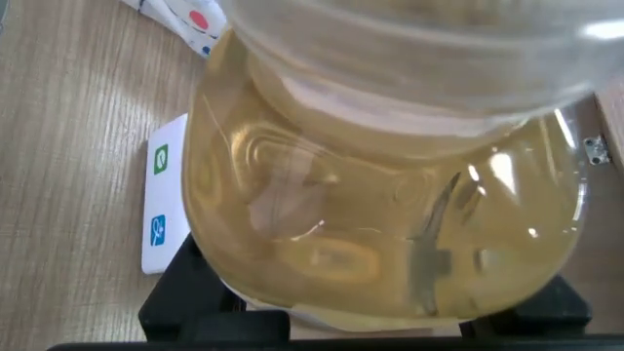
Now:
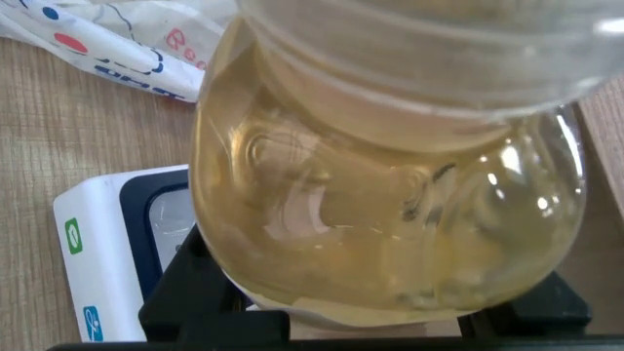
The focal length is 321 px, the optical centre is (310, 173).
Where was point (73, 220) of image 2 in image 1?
[164, 146]
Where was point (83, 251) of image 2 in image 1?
[166, 170]
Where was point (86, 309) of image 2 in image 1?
[154, 219]
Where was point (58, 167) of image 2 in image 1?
[157, 114]
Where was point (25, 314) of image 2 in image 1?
[109, 213]
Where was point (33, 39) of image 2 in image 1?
[170, 18]
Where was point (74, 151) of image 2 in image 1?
[171, 107]
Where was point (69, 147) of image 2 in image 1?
[169, 103]
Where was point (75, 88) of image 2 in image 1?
[183, 63]
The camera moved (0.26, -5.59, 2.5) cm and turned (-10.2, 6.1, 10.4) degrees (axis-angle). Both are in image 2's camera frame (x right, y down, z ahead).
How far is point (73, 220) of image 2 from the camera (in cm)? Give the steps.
Match in image 1: (164, 146)
Lens distortion: small
Corrected for the turn = (164, 146) rotated by (10.2, -6.1, -10.4) degrees = (108, 117)
Disparity in y = 117 - 220 = -103 px
Pixels from centre = 117 - 173 = -56 px
Depth = (focal length · move down - pixels from centre · move ahead) / disparity = (321 · (-5.59) - (-56) · 2.5) / (-103) = (-1794.39 - (-140)) / (-103) = -1654.39 / (-103) = 16.1 cm
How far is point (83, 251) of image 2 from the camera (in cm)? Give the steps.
Match in image 1: (166, 170)
Lens distortion: small
Corrected for the turn = (166, 170) rotated by (10.2, -6.1, -10.4) degrees = (118, 142)
Disparity in y = 142 - 251 = -109 px
Pixels from centre = 142 - 173 = -31 px
Depth = (focal length · move down - pixels from centre · move ahead) / disparity = (321 · (-5.59) - (-31) · 2.5) / (-109) = (-1794.39 - (-77.5)) / (-109) = -1716.89 / (-109) = 15.8 cm
